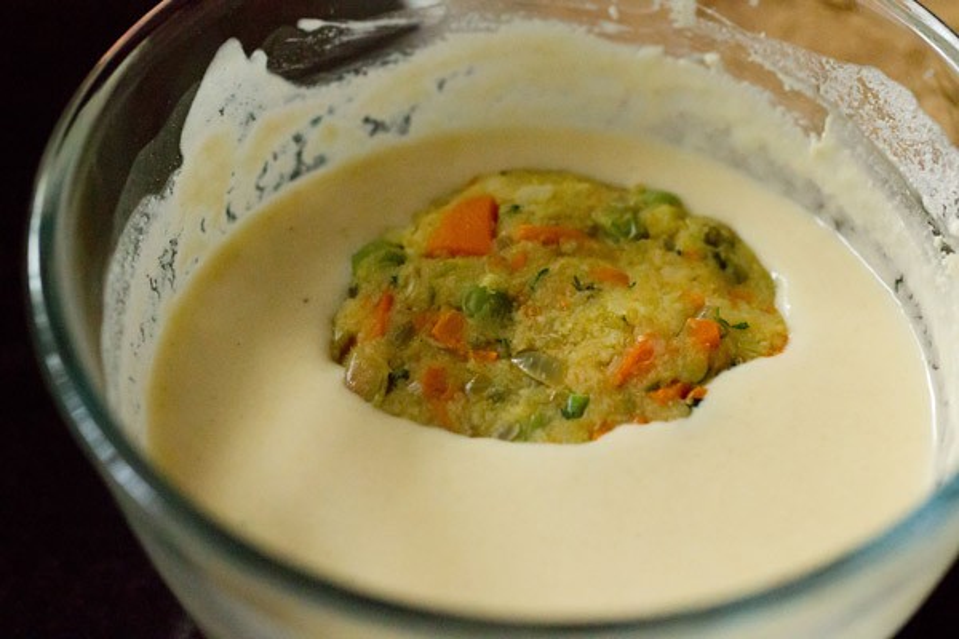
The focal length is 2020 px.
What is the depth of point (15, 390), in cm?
35.7
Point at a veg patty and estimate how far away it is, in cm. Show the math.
Position in the image: (552, 309)
Edge pixels: (334, 325), (772, 296)
Apparent size = √((772 − 334)² + (325 − 296)²) = 439 px
True size ≈ 7.1 cm
Depth = focal length × true size / apparent size = 2020 × 7.1 / 439 = 32.7 cm
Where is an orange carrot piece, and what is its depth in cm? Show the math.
Position in the image: (465, 229)
Edge pixels: (427, 256), (497, 205)
Apparent size = √((497 − 427)² + (256 − 205)²) = 87 px
True size ≈ 1.5 cm
Depth = focal length × true size / apparent size = 2020 × 1.5 / 87 = 34.8 cm
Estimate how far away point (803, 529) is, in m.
0.295
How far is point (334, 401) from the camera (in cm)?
31.2
